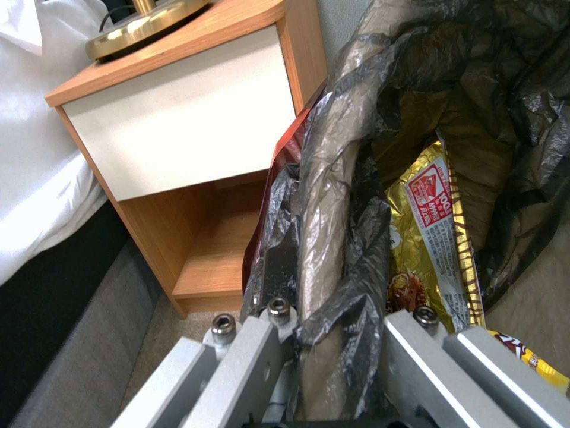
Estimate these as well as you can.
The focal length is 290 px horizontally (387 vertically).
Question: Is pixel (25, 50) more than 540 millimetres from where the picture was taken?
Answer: No.

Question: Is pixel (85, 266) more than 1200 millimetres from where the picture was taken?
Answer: No.

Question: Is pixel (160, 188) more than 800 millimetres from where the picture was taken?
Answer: No.

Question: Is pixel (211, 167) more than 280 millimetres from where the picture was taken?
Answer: Yes.

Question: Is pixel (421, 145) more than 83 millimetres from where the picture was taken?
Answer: Yes.

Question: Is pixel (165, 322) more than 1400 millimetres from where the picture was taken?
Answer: No.

